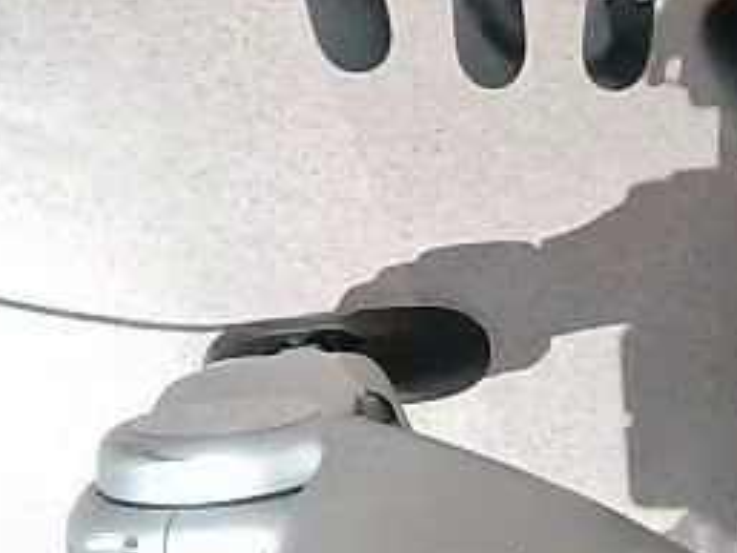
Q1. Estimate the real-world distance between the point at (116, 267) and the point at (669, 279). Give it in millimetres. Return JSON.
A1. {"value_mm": 407}

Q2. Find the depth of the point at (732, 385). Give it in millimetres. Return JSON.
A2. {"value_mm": 687}

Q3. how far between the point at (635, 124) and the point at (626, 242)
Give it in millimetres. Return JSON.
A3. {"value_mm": 95}

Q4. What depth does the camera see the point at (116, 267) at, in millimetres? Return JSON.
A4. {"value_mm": 619}

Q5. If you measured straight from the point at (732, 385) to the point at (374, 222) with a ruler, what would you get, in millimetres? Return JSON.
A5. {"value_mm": 322}

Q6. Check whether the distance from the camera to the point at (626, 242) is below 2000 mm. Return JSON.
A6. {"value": true}

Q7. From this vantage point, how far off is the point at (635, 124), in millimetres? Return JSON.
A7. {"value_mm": 687}

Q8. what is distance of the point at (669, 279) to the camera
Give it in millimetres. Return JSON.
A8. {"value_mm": 685}

